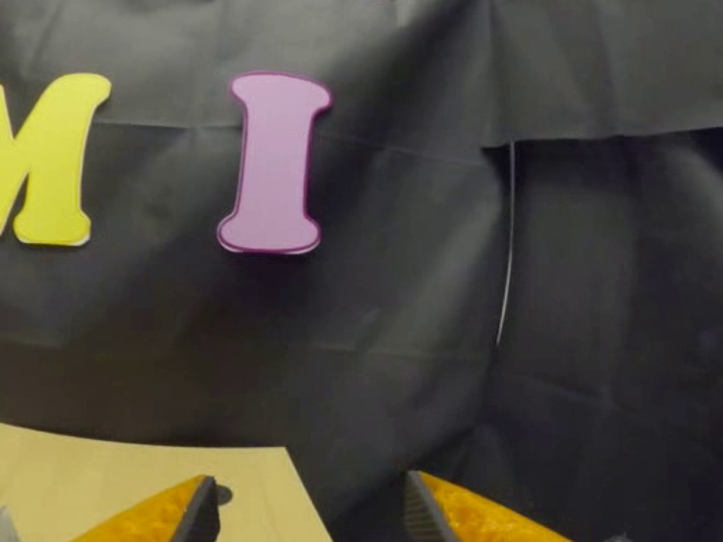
What margin of depth does the point at (192, 30) have over the point at (25, 537)? ~30.0 cm
Depth of the point at (403, 91) from the viewer? ~79.7 cm
Estimate how far from the lens the point at (634, 393) is. ~64.2 cm
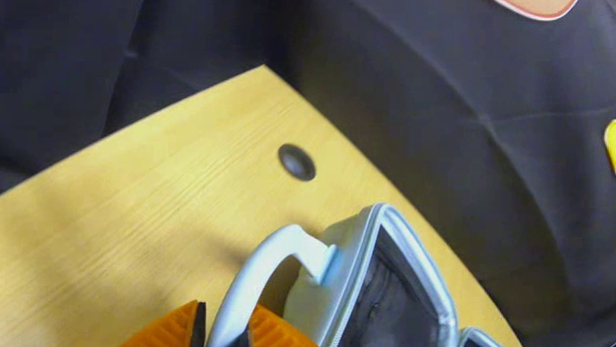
What margin of depth does the point at (43, 81) have over the point at (107, 206)? ~19.6 cm
Depth of the point at (330, 307) from the viewer? ~15.5 cm
Estimate how far from the lens the point at (380, 181) is. ~46.5 cm
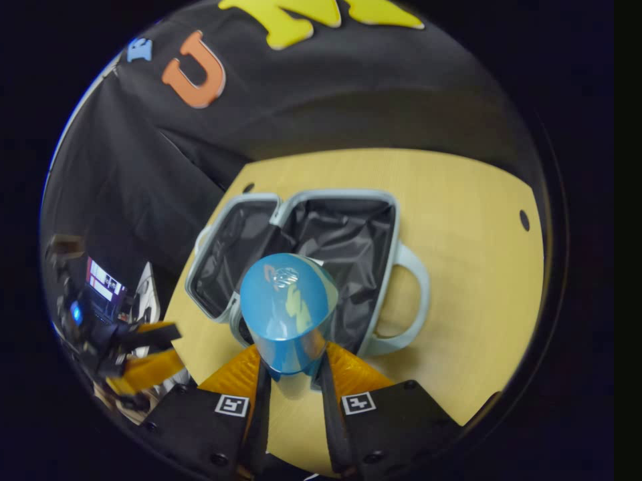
What margin of depth does the point at (362, 228) have over the point at (198, 399)? ~31.3 cm
Depth of the point at (460, 182) from the viewer? ~39.3 cm
Estimate how far from the lens the point at (353, 242) is. ~35.7 cm
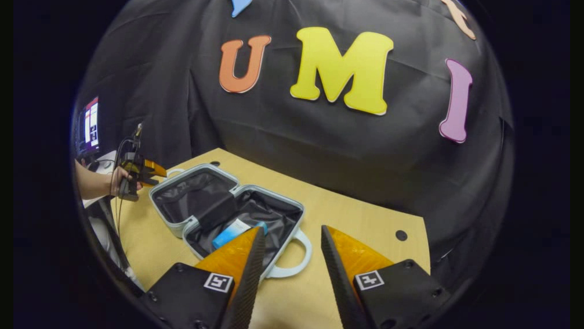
What margin of depth does the point at (307, 40) have over the point at (231, 297)? ~51.2 cm
Depth of the point at (307, 149) from the viewer? ~77.4 cm
Estimate how far from the lens the point at (377, 129) is. ~61.8 cm
